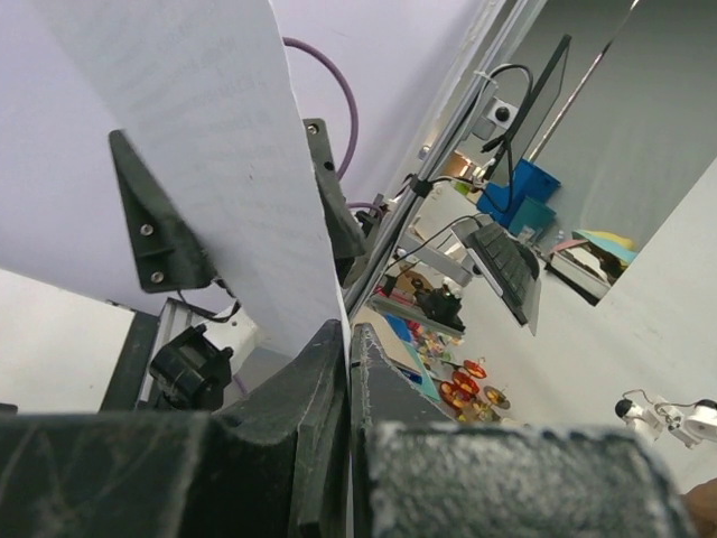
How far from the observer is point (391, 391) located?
3.47 inches

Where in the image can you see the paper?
[220,168]

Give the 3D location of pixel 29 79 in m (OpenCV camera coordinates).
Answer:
(-0.457, -0.264, 0.678)

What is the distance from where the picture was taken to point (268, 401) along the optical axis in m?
0.084

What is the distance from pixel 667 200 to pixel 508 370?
129.1 centimetres

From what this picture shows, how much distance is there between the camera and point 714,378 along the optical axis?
6.368 feet

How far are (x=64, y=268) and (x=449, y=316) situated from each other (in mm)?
1137

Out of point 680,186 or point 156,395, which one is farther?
point 680,186

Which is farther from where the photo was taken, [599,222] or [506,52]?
[599,222]

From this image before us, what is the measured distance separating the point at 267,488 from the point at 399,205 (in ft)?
2.684

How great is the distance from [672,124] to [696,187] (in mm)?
525

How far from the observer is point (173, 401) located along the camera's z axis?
56.5cm

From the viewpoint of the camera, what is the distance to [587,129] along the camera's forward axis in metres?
3.228

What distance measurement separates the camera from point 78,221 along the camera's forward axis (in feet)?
2.556

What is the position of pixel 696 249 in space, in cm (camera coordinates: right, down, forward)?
(157.3, -9.2, 220.7)

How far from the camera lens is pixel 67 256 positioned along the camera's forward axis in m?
0.800

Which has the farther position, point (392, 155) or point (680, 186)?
point (680, 186)

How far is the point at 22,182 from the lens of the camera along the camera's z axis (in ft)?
2.418
